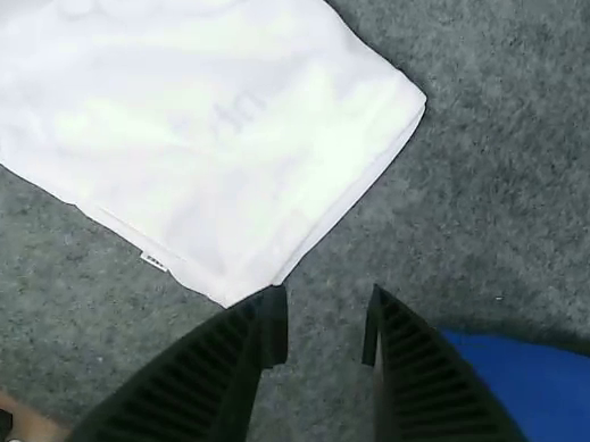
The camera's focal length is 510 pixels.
point (x=237, y=96) depth	242 millimeters
straight-line distance point (x=330, y=242) to point (x=237, y=96)	87 millimeters
viewer distance to point (x=349, y=36)	241 millimeters
closer: point (x=141, y=342) or point (x=6, y=17)	Point (x=6, y=17)
